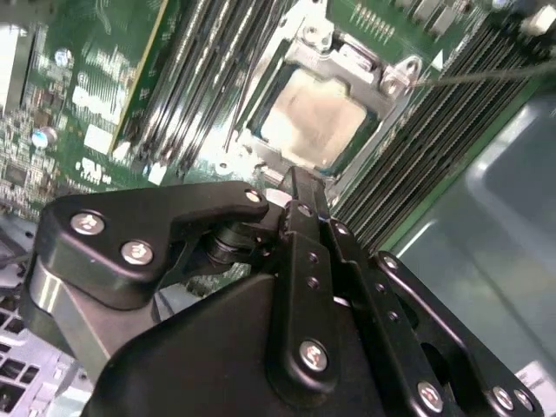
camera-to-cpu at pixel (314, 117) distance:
6.9 inches
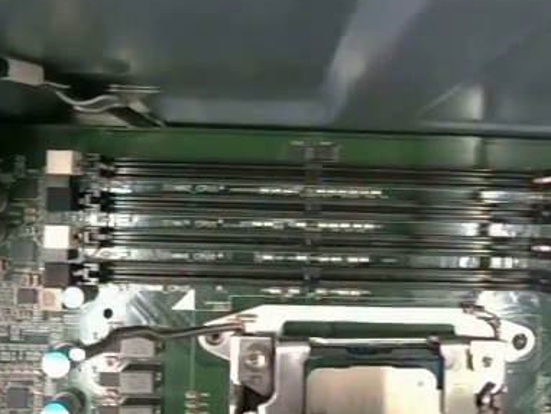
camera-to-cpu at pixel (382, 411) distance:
6.6 inches
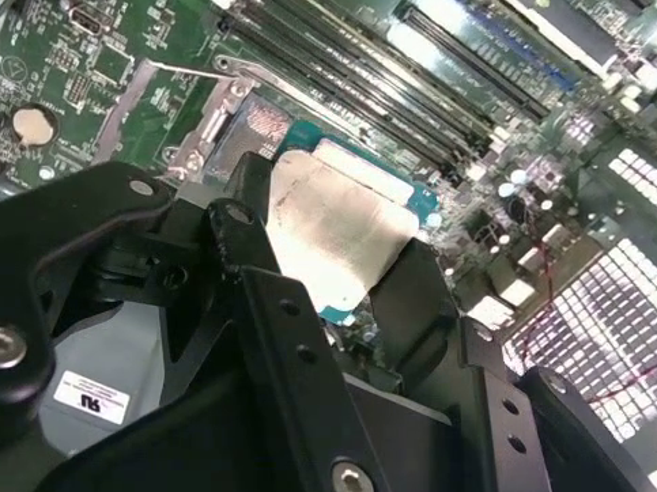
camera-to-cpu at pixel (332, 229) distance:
6.0 inches
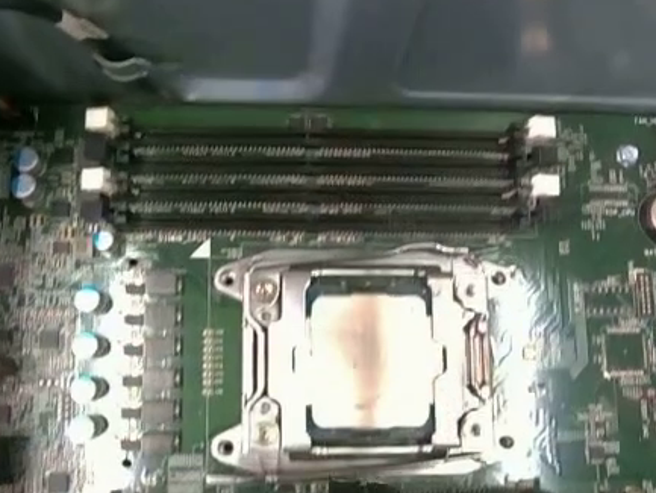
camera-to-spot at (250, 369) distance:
7.8 inches
